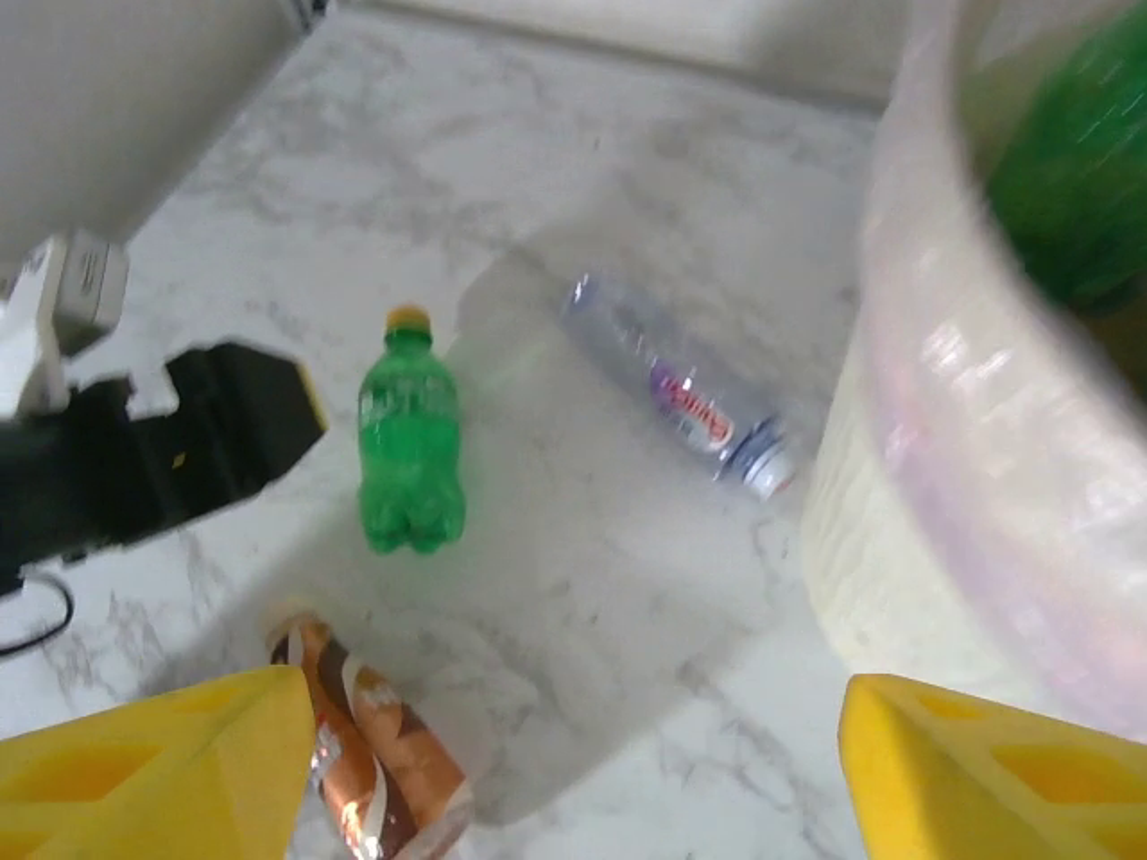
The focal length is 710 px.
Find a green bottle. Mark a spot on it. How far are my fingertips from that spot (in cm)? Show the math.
Where the fingertips would meet: at (577, 707), depth ≈ 9.3 cm
Green bottle: at (413, 502), depth ≈ 39.7 cm
Ahead = object depth - fingertip depth = 39.7 - 9.3 = 30.4 cm
Right of the fingertips ≈ -9.1 cm
Down from the fingertips ≈ 0.1 cm
Straight-line distance = sqrt(ahead^2 + right^2 + down^2) = sqrt(30.4^2 + (-9.1)^2 + 0.1^2) = 31.7 cm
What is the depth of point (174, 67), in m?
0.649
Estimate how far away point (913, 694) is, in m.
0.082
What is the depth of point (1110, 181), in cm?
19.4
